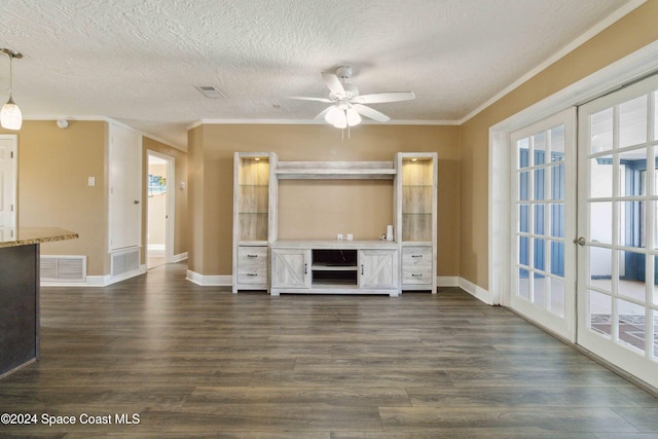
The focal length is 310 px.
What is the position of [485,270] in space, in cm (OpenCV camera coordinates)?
(205, 67, 405)

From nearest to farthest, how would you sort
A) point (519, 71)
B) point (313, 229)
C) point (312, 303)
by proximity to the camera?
point (519, 71)
point (312, 303)
point (313, 229)

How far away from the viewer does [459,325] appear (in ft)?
10.5

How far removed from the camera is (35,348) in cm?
239

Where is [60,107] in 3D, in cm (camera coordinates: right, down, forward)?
(-380, -158, 438)

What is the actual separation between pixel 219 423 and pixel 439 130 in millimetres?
4674

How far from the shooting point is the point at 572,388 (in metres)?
2.06

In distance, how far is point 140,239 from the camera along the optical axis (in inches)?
226

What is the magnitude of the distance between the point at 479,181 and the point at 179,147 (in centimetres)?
617

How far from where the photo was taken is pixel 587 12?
7.25ft

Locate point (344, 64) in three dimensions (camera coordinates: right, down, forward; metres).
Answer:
(0.16, -1.52, 3.03)

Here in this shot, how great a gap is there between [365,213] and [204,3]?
133 inches

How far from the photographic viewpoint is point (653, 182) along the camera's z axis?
207 cm

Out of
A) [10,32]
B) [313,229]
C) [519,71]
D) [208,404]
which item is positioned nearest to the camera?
[208,404]

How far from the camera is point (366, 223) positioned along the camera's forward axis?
4.88m

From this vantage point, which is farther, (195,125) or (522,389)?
(195,125)

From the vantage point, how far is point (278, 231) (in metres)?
4.90

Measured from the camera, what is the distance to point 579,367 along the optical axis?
2334 millimetres

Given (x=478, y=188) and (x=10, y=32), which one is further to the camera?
(x=478, y=188)

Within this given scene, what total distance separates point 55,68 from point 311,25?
2.75 meters

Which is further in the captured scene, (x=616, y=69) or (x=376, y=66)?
(x=376, y=66)

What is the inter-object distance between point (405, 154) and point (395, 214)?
880 mm

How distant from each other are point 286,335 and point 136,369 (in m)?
1.20
